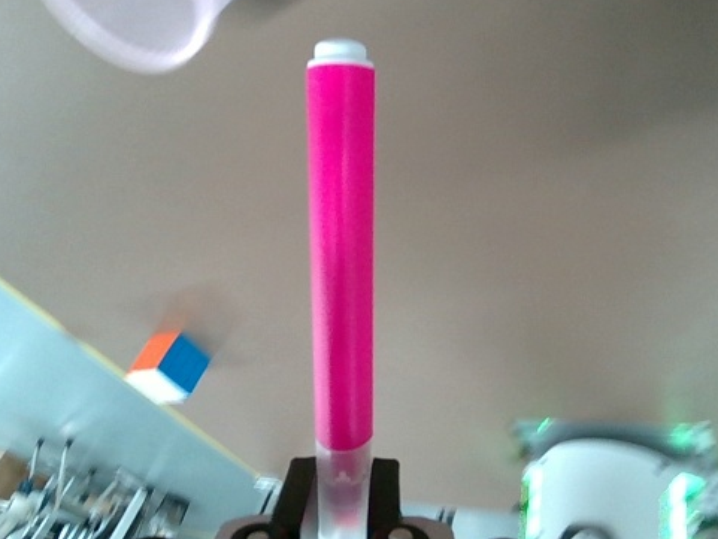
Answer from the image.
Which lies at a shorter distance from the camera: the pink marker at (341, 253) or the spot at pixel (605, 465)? pink marker at (341, 253)
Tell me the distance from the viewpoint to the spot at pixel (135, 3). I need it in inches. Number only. 11.7
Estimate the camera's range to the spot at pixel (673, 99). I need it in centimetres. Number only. 31.1
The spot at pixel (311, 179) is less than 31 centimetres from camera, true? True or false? true
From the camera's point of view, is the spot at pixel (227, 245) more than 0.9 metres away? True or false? false
